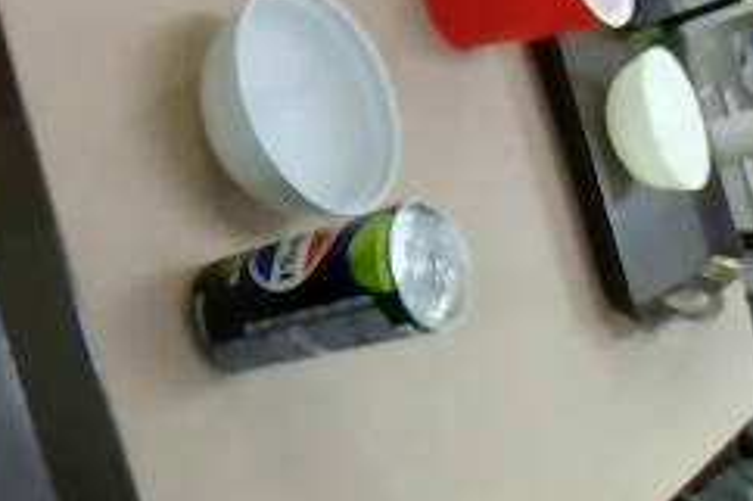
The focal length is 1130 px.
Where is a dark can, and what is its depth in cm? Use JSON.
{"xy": [384, 275], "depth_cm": 43.9}
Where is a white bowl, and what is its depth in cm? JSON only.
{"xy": [300, 113], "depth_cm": 56.9}
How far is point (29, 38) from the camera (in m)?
0.476
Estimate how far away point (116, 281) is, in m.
0.498
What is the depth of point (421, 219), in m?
0.453
